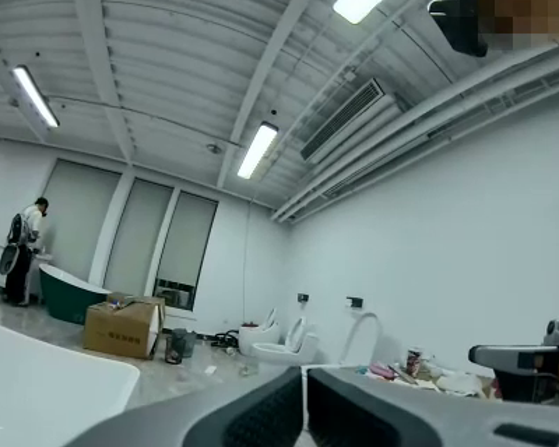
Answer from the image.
<question>what depth is the point at (x=155, y=214) at
Roughly is fine.</question>
<answer>It's about 3.9 m away.</answer>
<question>Need depth of the point at (x=153, y=240) from the camera. Roughly is fine.</question>
<answer>Roughly 3.8 m from the viewpoint.</answer>
<question>Camera-to-point at (x=442, y=144) range? Roughly is fine.</question>
<answer>Maybe 1.7 m.</answer>
<question>Depth reading at the point at (x=373, y=88)? Roughly is fine.</question>
<answer>1.6 m.</answer>
<question>Distance from camera: which is greater, the point at (x=408, y=200) or the point at (x=200, y=326)?</question>
<answer>The point at (x=200, y=326) is more distant.</answer>
<question>Report the depth value at the point at (x=126, y=218). Roughly is fine.</question>
<answer>The point at (x=126, y=218) sits about 3.7 m away.</answer>
<question>Please estimate how far the point at (x=155, y=214) lies from the point at (x=442, y=144). Roughly is fine.</question>
<answer>roughly 4.5 m</answer>
